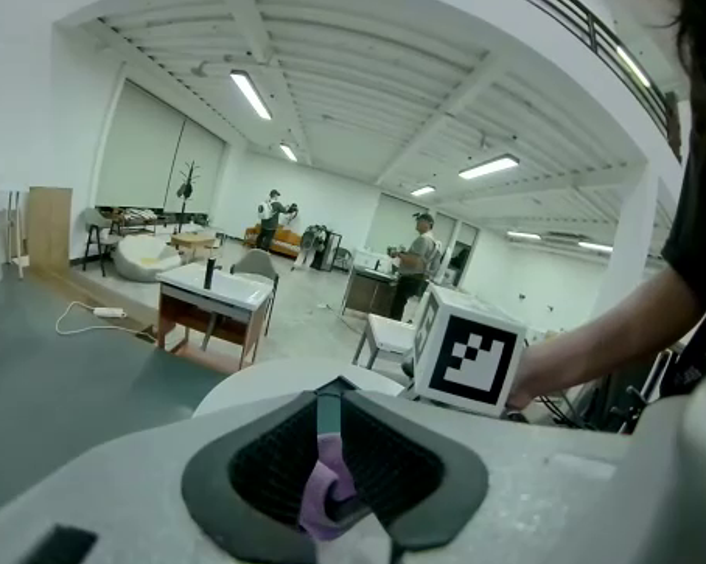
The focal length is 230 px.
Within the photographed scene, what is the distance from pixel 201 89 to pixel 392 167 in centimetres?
342.7

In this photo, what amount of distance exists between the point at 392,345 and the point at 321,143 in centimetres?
432.3

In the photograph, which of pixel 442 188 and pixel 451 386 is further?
pixel 442 188

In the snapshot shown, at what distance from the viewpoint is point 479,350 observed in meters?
0.140

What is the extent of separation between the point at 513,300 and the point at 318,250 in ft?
14.938

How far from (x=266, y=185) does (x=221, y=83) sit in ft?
7.331

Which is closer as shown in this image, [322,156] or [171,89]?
[171,89]

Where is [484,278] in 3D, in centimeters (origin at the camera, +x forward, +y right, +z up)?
(483.5, 287.5, 6.4)

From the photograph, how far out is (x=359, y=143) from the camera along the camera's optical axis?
3.740 m

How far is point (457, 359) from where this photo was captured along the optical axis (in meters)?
0.142

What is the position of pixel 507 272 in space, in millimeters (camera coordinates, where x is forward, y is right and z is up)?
(4784, 3448, 201)

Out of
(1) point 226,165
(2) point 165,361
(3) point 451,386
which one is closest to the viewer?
(3) point 451,386

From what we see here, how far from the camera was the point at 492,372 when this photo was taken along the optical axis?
137 millimetres

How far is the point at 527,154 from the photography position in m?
2.366

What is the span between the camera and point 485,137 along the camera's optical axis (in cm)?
240.1

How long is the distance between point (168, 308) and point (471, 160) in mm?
4032

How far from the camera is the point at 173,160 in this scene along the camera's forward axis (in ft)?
10.194

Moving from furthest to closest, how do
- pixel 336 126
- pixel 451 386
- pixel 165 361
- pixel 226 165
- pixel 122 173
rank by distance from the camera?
pixel 226 165 → pixel 336 126 → pixel 122 173 → pixel 165 361 → pixel 451 386

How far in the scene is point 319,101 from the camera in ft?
8.564

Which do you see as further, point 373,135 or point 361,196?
point 361,196

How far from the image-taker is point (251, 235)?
4.536m

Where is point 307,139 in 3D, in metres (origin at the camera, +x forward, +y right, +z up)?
(4.017, -0.837, 2.758)

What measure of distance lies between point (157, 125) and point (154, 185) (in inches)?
38.51
